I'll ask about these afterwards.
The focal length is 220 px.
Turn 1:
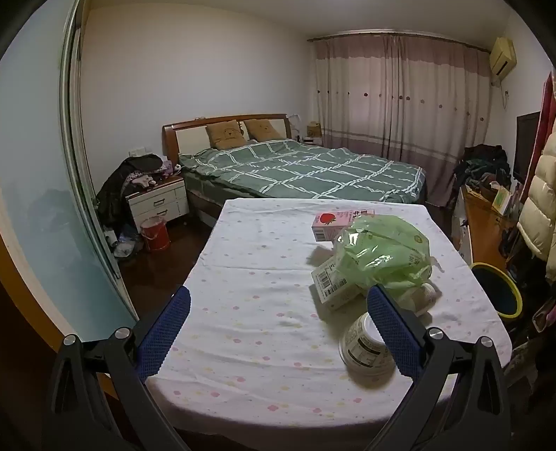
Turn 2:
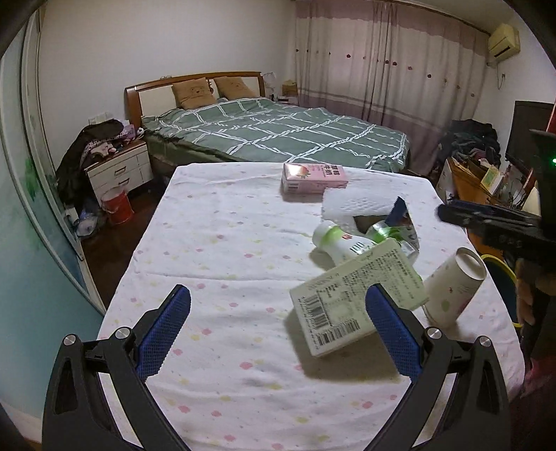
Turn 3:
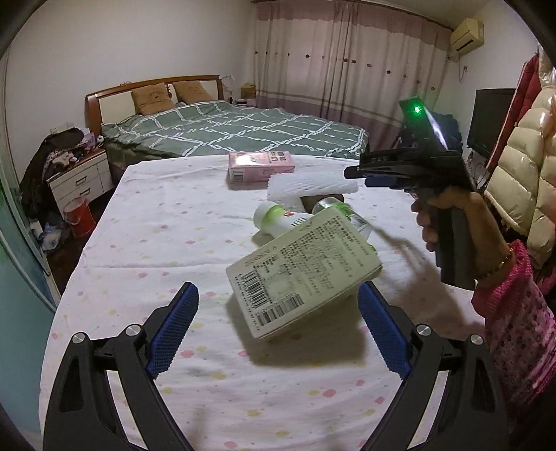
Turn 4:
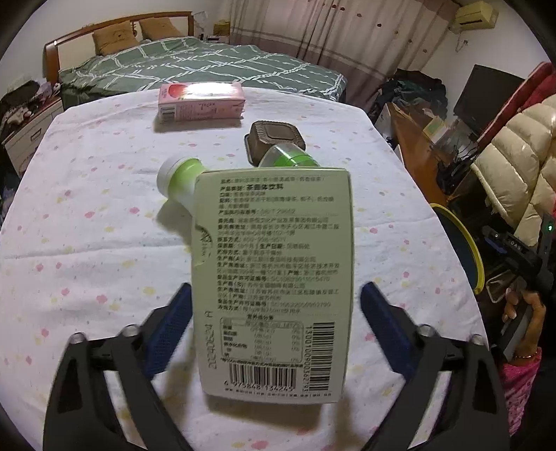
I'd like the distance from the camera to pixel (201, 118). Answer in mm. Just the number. 263
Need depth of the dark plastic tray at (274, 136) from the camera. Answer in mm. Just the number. 227
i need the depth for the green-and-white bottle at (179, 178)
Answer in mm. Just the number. 147
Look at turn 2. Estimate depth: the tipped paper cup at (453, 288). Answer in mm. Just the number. 173
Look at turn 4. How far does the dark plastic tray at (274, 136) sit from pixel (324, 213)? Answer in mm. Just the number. 172
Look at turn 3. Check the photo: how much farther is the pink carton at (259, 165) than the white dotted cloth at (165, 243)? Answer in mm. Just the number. 127
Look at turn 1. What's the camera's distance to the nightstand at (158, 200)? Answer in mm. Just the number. 1722
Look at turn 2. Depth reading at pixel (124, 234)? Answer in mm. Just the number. 1323
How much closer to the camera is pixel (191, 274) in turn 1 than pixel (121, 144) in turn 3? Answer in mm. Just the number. 839
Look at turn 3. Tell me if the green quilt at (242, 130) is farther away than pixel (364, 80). No.
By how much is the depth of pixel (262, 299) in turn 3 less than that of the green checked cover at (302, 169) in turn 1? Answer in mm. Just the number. 1550
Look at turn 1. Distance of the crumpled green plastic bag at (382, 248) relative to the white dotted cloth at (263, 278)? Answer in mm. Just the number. 210
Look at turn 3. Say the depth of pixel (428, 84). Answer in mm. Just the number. 1866
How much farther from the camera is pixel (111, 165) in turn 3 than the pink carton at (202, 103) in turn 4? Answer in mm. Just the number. 1111
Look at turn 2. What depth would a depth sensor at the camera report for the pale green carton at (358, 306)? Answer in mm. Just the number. 169
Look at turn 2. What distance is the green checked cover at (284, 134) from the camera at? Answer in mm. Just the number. 1332
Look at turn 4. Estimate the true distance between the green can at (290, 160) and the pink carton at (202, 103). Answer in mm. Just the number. 169
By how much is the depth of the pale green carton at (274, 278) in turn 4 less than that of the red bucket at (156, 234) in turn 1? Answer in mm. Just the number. 1516
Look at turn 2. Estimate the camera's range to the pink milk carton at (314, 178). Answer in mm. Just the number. 384
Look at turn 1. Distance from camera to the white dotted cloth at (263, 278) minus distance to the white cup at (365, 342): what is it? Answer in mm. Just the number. 169
